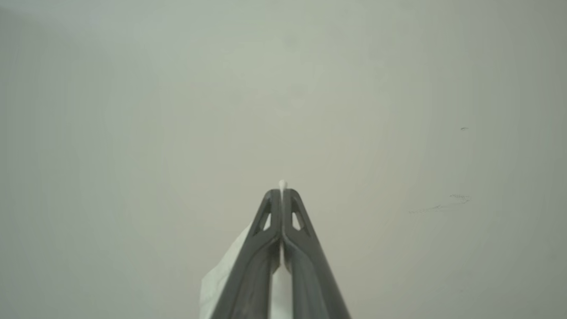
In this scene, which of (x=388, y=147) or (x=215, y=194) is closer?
(x=388, y=147)

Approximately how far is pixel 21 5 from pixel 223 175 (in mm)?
463

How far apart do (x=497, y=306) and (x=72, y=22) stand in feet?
2.651

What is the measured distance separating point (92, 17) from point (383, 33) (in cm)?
47.3

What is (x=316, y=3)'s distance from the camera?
41.5 cm

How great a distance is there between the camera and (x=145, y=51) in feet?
1.410

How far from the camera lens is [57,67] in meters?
0.430

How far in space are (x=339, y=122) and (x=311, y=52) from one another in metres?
0.120

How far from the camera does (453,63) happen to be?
1.261ft

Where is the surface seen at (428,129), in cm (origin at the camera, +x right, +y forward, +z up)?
(21.5, 37.9, 4.5)

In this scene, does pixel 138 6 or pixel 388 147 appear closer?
pixel 388 147

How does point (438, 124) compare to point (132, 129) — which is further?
point (132, 129)

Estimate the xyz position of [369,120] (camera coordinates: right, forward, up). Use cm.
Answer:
(13.0, 39.0, 5.9)

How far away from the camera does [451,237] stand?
15.24 inches

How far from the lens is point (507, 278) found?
352mm

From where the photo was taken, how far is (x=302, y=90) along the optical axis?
415 mm

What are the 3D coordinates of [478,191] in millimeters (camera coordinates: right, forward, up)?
(298, 381, -49)

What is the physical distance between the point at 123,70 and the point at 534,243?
68.7cm

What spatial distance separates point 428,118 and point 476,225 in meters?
0.182

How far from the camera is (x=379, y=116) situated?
38.6cm

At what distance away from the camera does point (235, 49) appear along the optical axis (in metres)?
0.424
